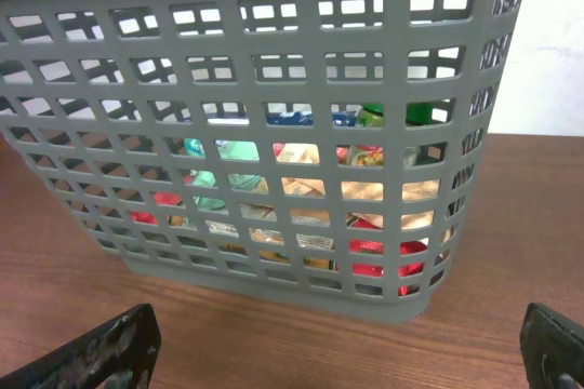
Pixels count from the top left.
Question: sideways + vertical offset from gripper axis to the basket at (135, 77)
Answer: 107 mm left, then 51 mm up

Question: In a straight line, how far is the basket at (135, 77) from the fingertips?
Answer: 166 mm

